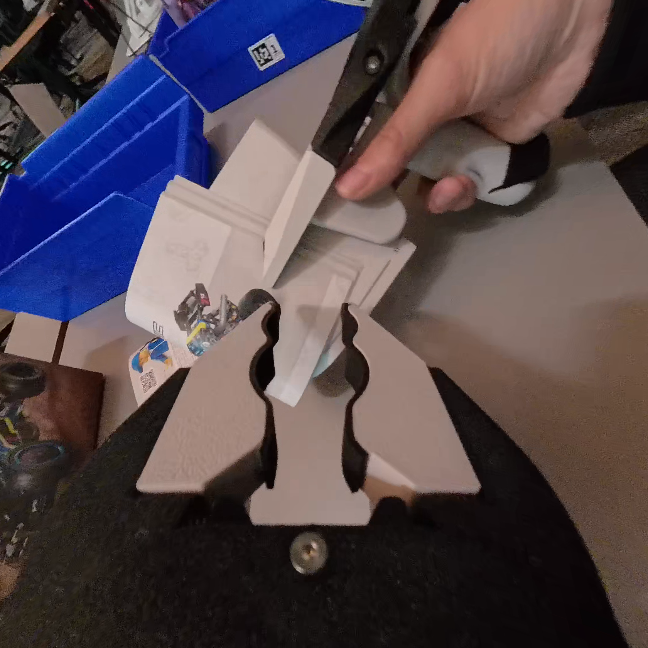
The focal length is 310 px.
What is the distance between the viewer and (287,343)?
6.51 inches

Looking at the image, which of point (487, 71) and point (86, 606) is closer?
point (86, 606)

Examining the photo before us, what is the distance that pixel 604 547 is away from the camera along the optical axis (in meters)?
0.139

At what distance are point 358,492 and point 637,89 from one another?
25.1 centimetres

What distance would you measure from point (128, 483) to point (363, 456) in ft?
0.163

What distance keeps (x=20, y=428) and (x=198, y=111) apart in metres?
0.389

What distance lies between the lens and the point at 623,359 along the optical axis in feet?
0.530

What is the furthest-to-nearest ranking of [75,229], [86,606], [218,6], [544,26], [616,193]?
[218,6]
[75,229]
[616,193]
[544,26]
[86,606]

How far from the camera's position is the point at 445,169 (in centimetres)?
17.0

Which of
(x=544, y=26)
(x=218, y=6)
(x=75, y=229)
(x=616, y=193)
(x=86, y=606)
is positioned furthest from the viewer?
(x=218, y=6)

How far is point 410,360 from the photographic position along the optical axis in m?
0.099

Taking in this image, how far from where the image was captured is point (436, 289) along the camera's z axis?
21.6cm

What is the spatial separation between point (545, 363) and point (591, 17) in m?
0.151

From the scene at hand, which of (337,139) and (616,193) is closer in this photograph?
(337,139)

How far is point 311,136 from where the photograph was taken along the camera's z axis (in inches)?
13.42

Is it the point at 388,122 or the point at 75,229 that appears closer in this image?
the point at 388,122

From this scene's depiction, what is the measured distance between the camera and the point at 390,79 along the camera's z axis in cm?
14.6

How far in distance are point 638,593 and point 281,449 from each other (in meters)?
0.187

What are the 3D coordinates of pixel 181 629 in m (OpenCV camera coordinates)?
(-0.019, 0.042, 0.039)

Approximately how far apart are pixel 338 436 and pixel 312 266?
115 millimetres

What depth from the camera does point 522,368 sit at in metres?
0.178

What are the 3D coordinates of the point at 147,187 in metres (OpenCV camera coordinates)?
(-0.258, -0.196, 0.453)

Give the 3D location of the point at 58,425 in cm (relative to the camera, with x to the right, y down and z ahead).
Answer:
(-25.3, 9.7, 28.1)
